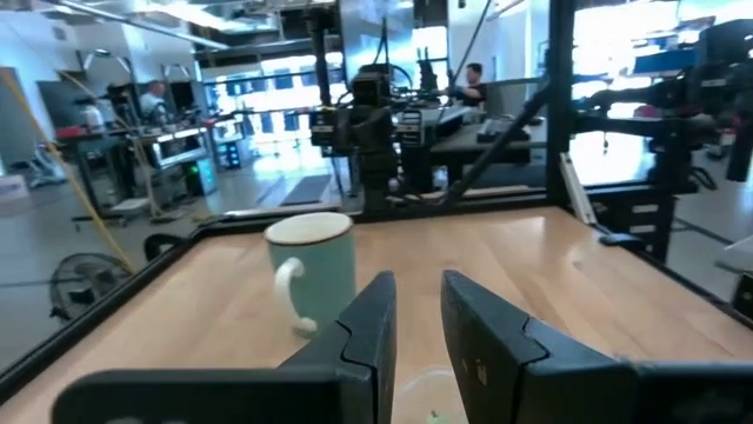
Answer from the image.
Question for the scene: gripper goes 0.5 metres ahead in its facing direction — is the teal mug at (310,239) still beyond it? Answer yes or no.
no
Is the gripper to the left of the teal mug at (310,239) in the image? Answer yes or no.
no
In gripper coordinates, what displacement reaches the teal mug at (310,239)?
0.079 metres left, 0.094 metres down and 0.246 metres forward
